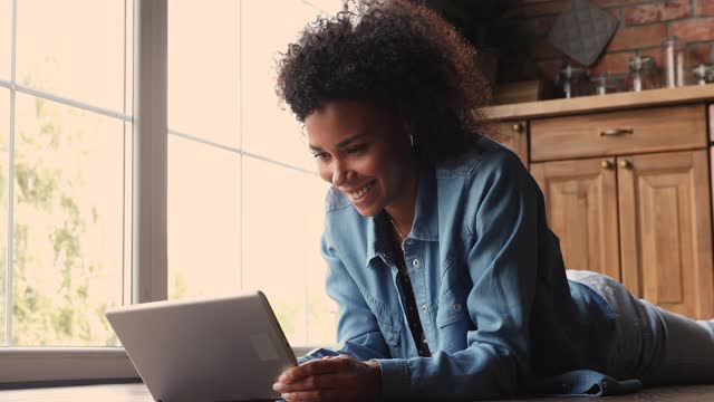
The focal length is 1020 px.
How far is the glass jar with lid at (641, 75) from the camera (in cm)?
443.4
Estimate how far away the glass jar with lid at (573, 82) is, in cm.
459.0
